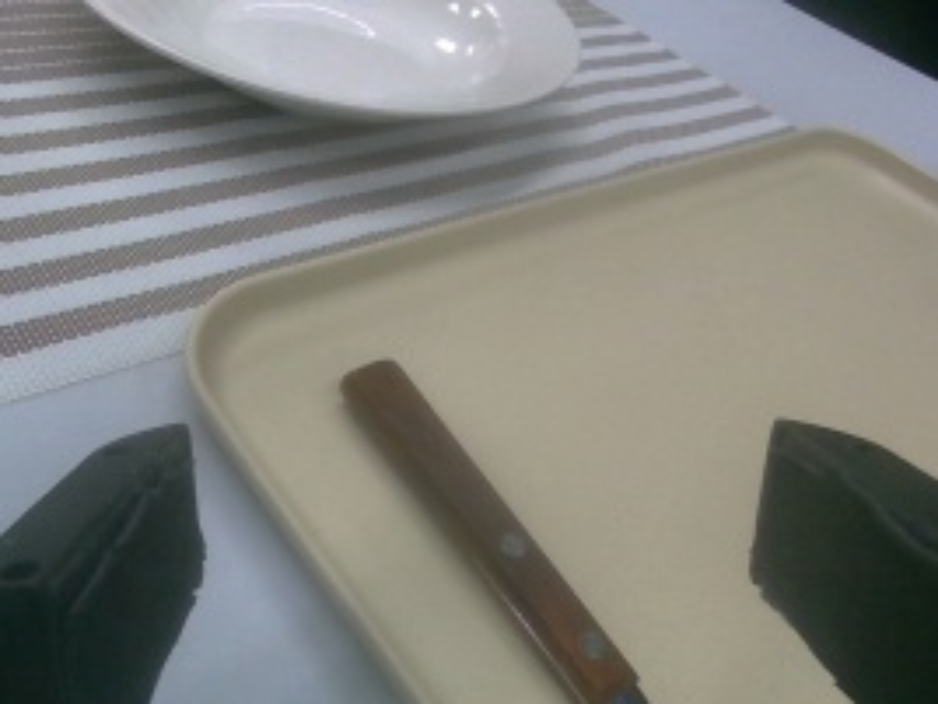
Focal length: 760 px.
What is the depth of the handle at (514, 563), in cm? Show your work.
Physical size ≈ 9.8 cm
Endpoints: (363, 368), (616, 695)
Size in the image = √((616 − 363)² + (695 − 368)²) = 413 px
Depth = focal length × physical size ÷ size in the image = 760 × 9.8 ÷ 413 = 18.0 cm
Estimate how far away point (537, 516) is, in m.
0.192
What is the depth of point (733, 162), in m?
0.339
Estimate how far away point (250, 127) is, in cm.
28.8
